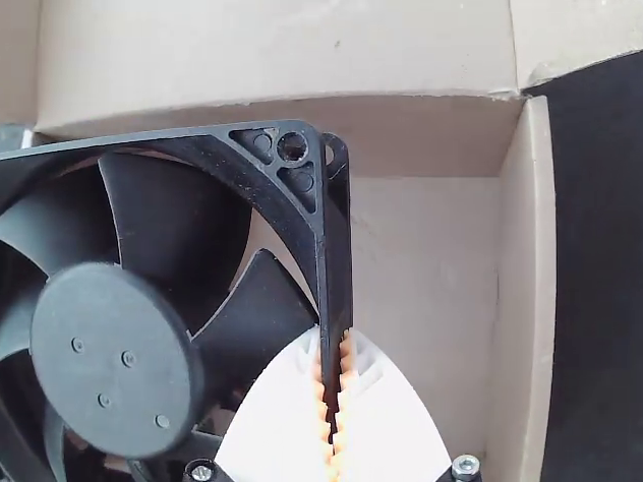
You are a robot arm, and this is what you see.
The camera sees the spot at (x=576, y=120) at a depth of 22.3 cm.
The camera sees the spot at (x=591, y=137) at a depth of 22.0 cm.
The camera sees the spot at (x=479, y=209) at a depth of 22.1 cm.
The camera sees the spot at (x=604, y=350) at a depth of 20.5 cm.
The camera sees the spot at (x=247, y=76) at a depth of 15.1 cm.
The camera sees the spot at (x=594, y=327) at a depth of 20.8 cm.
